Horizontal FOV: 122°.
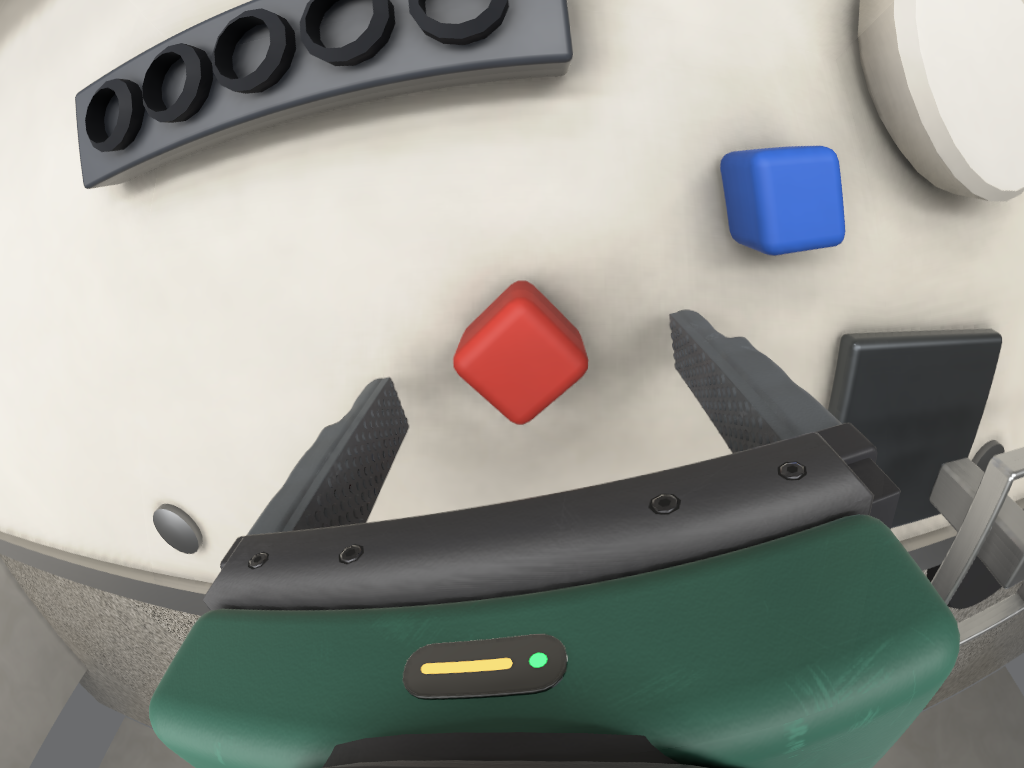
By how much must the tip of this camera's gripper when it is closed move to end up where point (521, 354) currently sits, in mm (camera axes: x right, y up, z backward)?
(-5, 6, 23)

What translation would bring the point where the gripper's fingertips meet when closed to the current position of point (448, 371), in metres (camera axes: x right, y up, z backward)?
(-0.036, 0.001, -0.022)

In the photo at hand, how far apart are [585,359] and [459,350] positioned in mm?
44

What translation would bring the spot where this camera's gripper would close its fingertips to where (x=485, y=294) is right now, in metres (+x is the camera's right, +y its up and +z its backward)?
(-0.019, 0.032, -0.007)

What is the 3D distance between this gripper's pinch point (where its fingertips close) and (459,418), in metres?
0.050

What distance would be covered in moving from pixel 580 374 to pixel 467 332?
0.153 ft

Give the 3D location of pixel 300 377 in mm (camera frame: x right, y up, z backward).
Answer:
(-100, 3, -212)

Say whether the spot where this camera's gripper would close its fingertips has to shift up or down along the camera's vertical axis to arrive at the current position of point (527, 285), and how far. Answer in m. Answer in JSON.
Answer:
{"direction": "up", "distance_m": 0.033}

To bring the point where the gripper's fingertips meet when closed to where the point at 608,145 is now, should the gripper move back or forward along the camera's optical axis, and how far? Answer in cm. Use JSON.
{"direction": "back", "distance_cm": 2.0}

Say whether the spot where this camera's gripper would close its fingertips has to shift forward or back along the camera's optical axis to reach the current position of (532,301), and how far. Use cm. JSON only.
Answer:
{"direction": "back", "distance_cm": 2.5}

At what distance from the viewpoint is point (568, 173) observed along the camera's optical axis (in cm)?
17.1

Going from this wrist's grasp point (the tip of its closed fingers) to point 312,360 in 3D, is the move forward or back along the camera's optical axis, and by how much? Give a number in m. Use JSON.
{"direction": "forward", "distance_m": 0.022}

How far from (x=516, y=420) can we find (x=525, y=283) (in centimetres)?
5.2

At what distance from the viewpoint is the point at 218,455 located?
0.768ft

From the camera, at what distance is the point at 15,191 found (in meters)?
0.165

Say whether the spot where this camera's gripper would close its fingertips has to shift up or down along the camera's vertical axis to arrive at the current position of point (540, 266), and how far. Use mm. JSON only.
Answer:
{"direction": "up", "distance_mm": 42}

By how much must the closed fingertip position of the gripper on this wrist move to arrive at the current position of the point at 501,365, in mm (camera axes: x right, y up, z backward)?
(-12, 2, 21)

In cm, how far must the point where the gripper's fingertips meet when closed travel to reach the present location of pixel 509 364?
2.3

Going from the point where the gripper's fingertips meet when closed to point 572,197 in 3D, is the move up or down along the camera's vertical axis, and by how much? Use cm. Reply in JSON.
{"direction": "up", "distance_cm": 6.8}

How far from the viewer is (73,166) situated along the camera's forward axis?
164 millimetres
